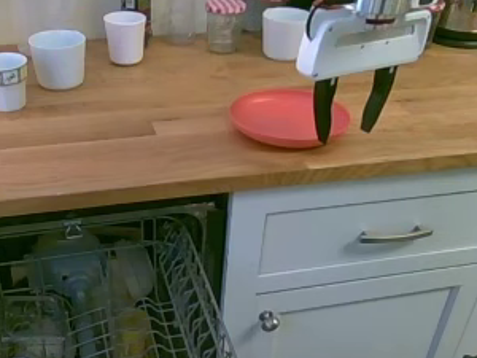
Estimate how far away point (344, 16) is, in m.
0.741
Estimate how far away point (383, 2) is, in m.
0.728
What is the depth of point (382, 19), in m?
0.758
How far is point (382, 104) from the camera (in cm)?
86.4
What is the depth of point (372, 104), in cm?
86.8
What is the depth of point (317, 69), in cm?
76.2
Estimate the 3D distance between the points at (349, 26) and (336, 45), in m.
0.026
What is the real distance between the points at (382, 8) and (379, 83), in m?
0.133
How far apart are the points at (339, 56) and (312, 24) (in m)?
0.058
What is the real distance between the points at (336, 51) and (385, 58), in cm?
9.1
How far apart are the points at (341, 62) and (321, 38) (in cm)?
5.1
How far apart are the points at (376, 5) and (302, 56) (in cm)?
10.0
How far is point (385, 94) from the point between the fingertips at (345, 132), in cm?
7.3
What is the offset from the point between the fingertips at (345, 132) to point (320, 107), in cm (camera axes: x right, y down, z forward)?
-5.0, -2.4, -5.0
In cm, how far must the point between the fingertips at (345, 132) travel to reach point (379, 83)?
7.8
